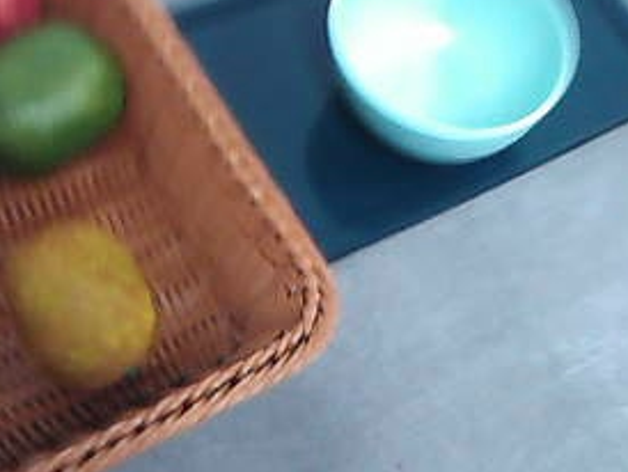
Between the mint-teal bowl at (452,37) and point (441,374), the object deeper in the scene is the mint-teal bowl at (452,37).
Relative to the camera, the yellowish fruit at (83,299) sits at a depth of 17 inches.
Between the wicker basket at (221,239) and the dark plate at (267,56), the one that comes first in depth is the wicker basket.
Point (184,152) lies at roughly 19 inches from the camera.
Comparing point (351,207) and point (37,454), the smaller distance from the camera belongs to point (37,454).
